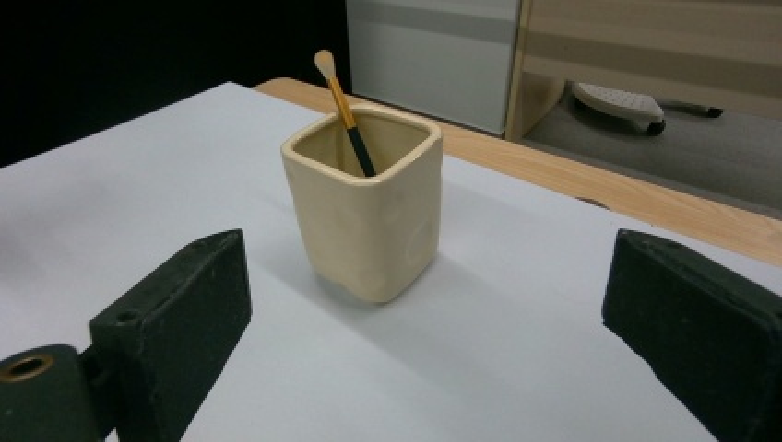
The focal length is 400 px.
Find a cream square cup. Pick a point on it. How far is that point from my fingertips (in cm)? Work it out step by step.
Where the fingertips would meet: at (422, 244), depth ≈ 11.2 cm
Cream square cup: at (367, 218), depth ≈ 21.8 cm
Ahead = object depth - fingertip depth = 21.8 - 11.2 = 10.6 cm
Right of the fingertips ≈ -2.1 cm
Down from the fingertips ≈ -0.8 cm
Straight-line distance = √(ahead² + right² + down²) = √(10.6² + (-2.1)² + (-0.8)²) = 10.8 cm
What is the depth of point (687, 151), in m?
1.512
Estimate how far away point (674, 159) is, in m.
1.481
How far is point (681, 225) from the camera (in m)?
0.352
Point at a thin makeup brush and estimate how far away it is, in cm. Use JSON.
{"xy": [323, 59], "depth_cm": 26.4}
